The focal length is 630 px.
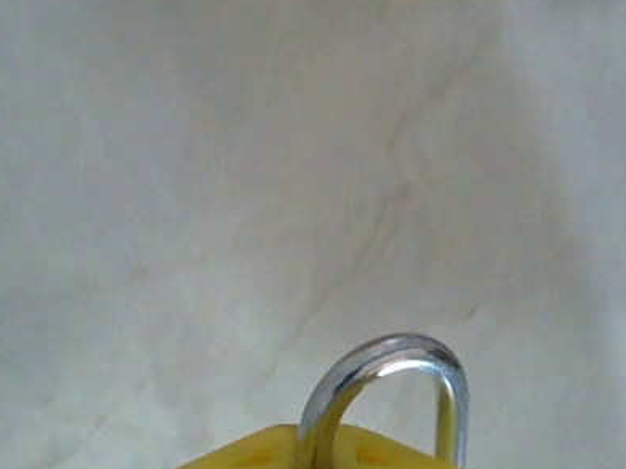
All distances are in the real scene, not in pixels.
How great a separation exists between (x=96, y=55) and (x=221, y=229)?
5.7 centimetres

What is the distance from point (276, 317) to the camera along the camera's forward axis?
18.9 centimetres

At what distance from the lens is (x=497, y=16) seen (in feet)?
0.813

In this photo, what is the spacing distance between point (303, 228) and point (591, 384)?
0.166 m

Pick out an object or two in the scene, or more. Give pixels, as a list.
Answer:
- padlock [385, 381]

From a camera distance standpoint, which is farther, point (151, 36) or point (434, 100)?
point (434, 100)

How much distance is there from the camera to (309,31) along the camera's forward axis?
197mm

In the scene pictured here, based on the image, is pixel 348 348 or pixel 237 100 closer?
pixel 237 100

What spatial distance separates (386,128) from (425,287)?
5.7 cm

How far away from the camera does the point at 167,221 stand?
0.559 ft

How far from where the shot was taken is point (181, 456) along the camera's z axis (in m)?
0.172

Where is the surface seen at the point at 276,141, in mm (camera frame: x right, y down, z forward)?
(-11, -28, 190)

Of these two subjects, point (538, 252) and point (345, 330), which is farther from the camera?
point (538, 252)

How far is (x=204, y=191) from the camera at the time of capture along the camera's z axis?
0.580ft

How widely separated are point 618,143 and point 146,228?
0.231m

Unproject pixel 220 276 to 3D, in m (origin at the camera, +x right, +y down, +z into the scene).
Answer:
(-0.026, 0.012, 0.179)

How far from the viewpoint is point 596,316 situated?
28.2 cm

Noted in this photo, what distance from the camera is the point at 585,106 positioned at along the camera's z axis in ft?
0.919
